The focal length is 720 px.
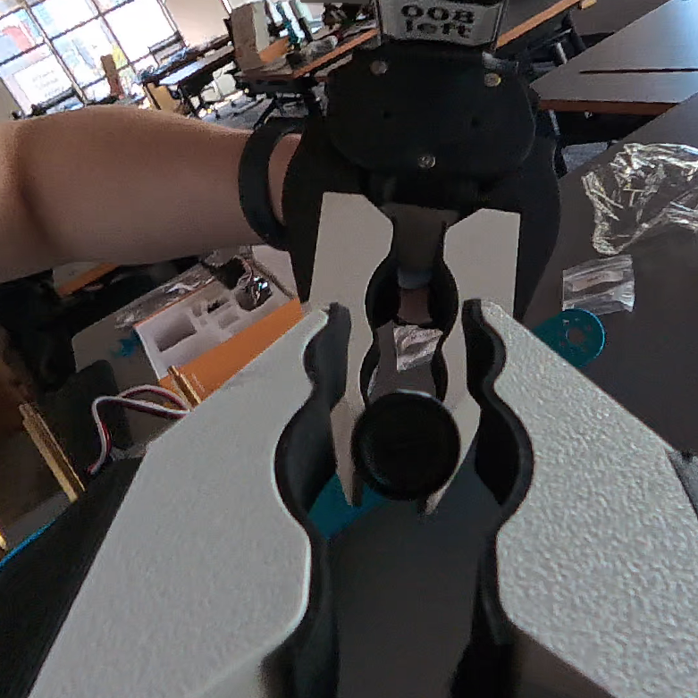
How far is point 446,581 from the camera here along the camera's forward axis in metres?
0.29

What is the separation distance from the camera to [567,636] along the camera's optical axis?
0.07m

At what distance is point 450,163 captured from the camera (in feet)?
0.80

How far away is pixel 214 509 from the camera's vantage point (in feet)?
0.29

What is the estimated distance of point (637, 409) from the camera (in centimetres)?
31.9

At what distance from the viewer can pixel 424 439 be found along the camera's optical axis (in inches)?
5.82

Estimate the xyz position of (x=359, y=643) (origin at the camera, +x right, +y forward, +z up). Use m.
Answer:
(0.007, 0.285, -0.118)

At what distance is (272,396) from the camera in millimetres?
107

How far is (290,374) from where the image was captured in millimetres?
112

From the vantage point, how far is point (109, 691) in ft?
0.22
